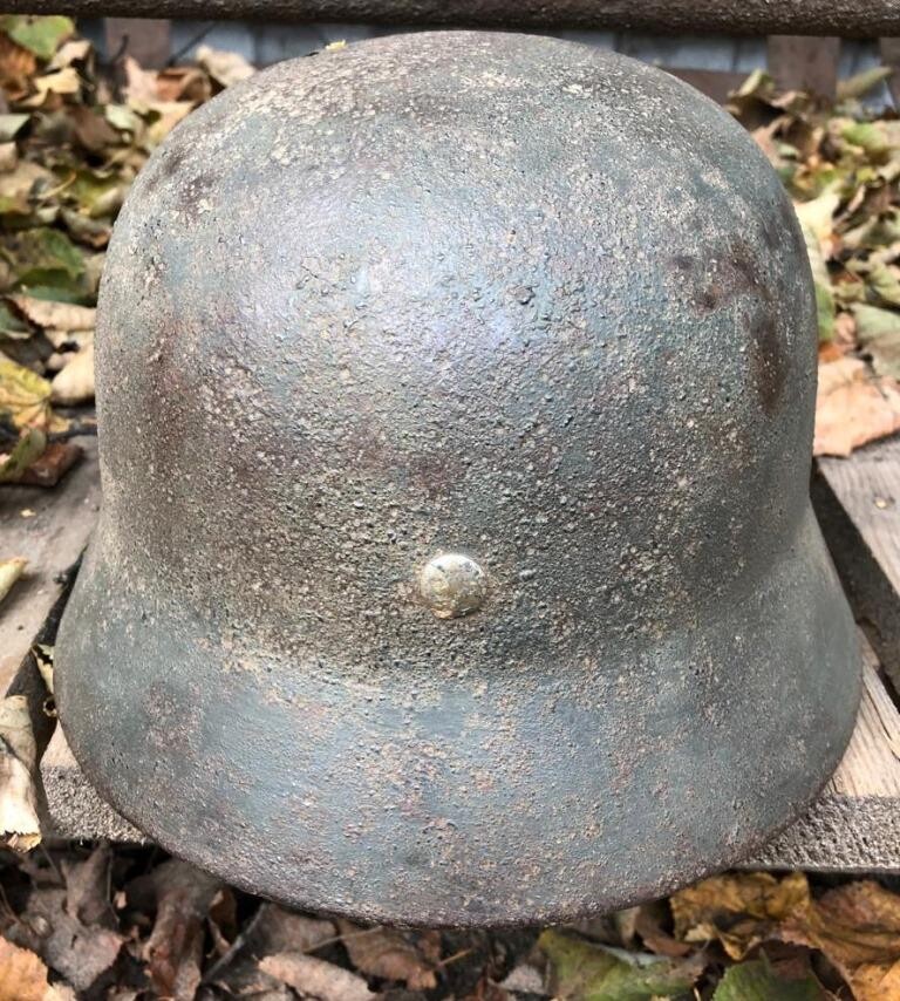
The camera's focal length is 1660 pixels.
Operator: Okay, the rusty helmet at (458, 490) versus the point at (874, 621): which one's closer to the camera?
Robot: The rusty helmet at (458, 490).
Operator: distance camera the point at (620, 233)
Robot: 0.432 m.
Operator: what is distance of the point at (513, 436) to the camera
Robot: 0.429 m.
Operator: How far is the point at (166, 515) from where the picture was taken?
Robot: 0.464 m.
